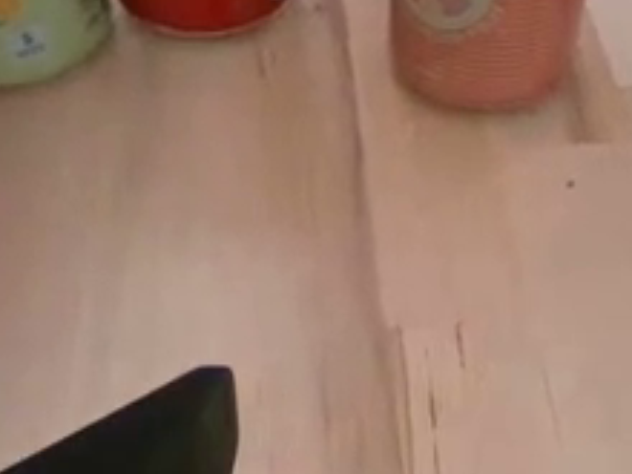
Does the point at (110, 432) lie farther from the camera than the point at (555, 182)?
nope
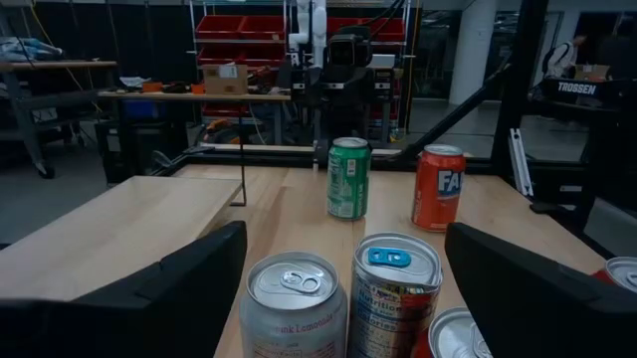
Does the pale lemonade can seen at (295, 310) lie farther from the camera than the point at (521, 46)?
nope
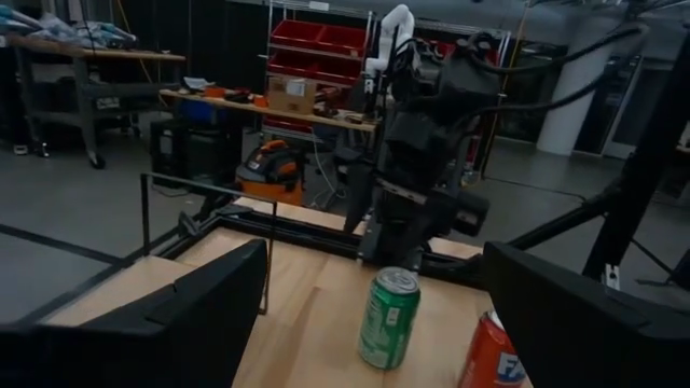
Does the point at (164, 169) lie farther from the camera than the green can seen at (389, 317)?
yep
